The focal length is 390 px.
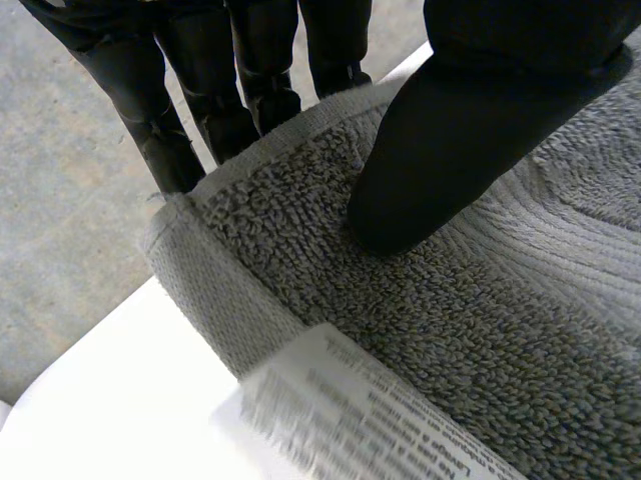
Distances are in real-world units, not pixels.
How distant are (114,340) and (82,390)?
61 millimetres

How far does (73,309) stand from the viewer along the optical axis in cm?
49.3

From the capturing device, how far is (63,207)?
18.29 inches

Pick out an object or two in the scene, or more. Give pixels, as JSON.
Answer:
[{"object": "white printed label", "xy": [351, 410]}]

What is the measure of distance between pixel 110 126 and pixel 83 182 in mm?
75

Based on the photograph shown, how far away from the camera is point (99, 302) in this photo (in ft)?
1.649

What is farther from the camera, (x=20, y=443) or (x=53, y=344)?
(x=53, y=344)

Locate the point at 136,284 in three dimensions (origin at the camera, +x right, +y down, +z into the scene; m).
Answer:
(-0.243, 0.054, 0.516)

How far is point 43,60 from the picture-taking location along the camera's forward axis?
0.426 metres

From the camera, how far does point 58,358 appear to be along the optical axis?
19.52 inches

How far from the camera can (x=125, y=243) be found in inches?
19.75

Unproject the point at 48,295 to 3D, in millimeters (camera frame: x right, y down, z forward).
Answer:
(-334, 64, 478)

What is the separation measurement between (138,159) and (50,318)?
0.742 feet

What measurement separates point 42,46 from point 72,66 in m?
0.031

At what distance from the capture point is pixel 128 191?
48.9 cm

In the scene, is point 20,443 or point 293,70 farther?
point 293,70

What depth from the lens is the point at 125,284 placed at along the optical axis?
511 mm
